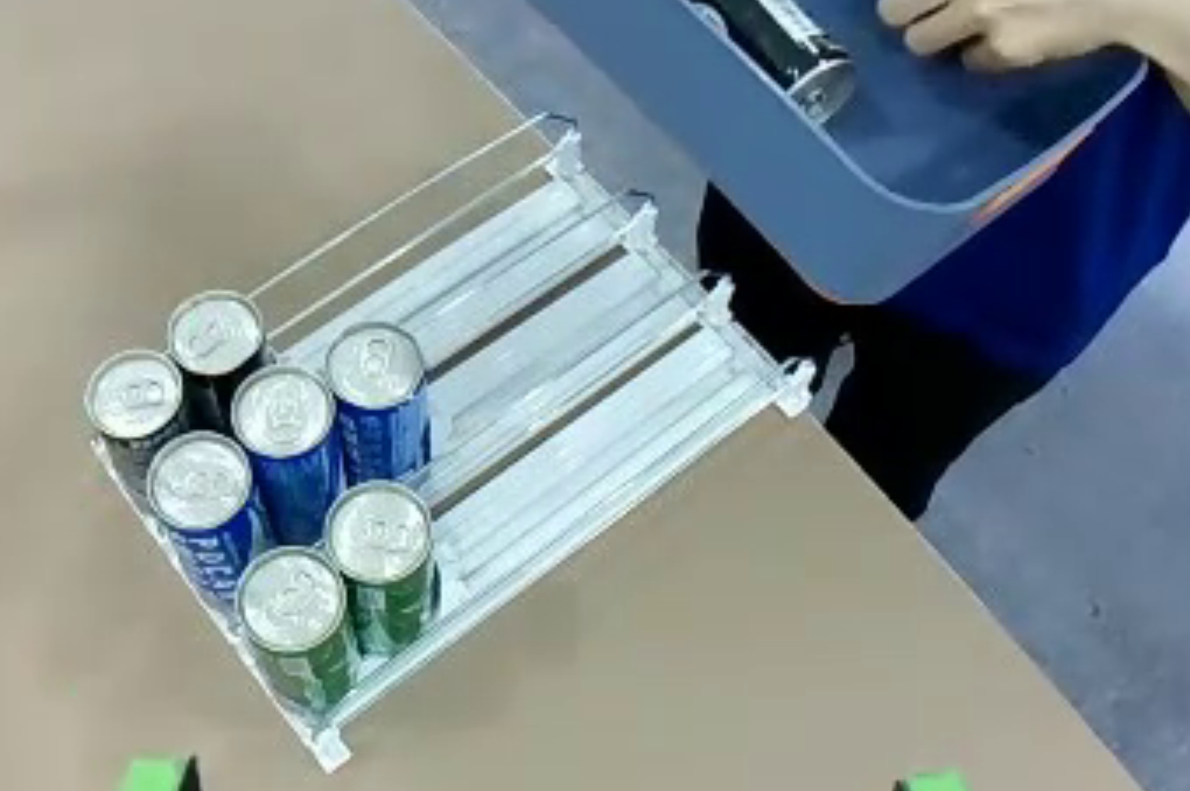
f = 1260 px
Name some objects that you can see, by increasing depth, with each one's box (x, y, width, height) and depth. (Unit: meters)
- blue soda can: [147, 434, 112, 168]; 0.596 m
- blue soda can: [231, 364, 112, 182]; 0.616 m
- blue soda can: [326, 322, 104, 161]; 0.632 m

